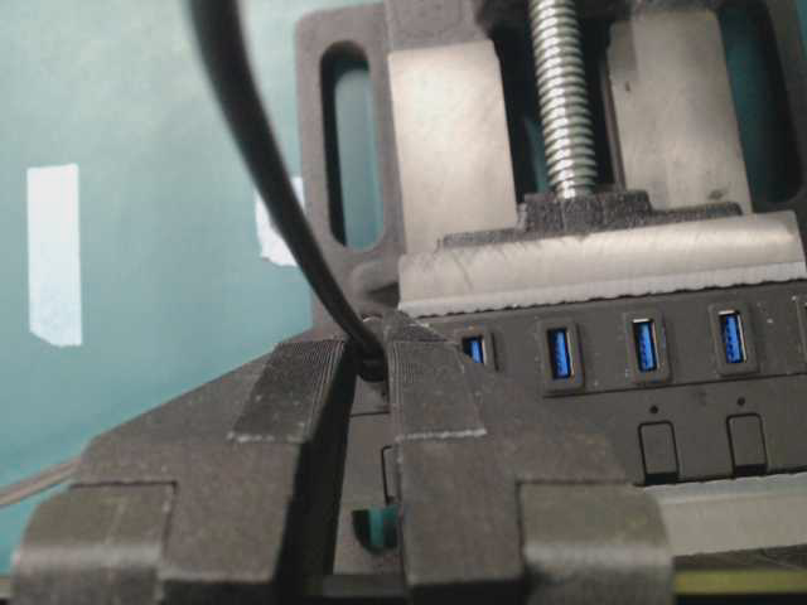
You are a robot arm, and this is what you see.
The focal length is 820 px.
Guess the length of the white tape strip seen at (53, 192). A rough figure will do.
About 6 centimetres.

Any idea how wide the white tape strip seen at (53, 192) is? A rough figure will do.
About 2 centimetres.

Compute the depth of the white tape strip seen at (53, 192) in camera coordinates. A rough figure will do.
About 28 centimetres.

